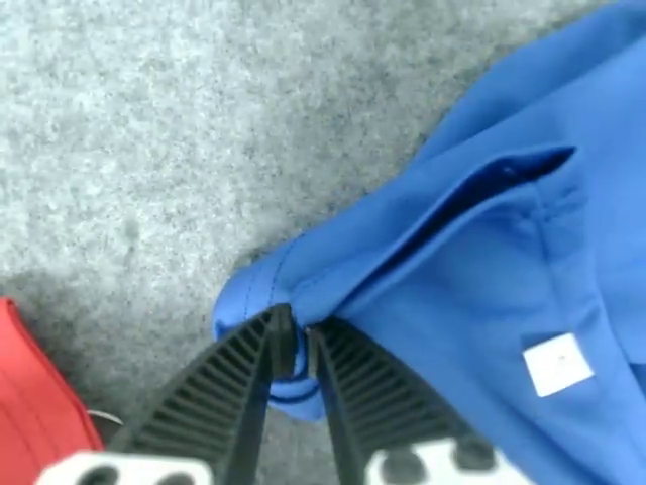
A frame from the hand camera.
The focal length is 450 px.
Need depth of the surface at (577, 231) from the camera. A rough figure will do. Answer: approximately 14 centimetres
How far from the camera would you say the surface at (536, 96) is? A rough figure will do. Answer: approximately 13 centimetres
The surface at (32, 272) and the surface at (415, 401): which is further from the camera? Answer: the surface at (32, 272)
